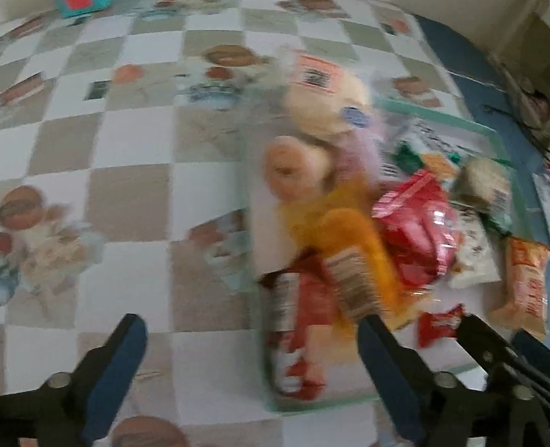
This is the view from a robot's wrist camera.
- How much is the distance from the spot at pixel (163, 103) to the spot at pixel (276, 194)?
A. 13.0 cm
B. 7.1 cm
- A
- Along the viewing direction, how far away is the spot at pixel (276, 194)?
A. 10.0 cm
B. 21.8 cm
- B
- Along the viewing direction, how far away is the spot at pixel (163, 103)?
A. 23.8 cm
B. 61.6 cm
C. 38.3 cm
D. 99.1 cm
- A
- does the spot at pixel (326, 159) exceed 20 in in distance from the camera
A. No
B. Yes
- A
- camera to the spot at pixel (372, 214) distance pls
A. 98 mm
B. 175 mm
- B
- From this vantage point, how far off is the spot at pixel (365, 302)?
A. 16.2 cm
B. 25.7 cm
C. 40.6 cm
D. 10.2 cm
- A
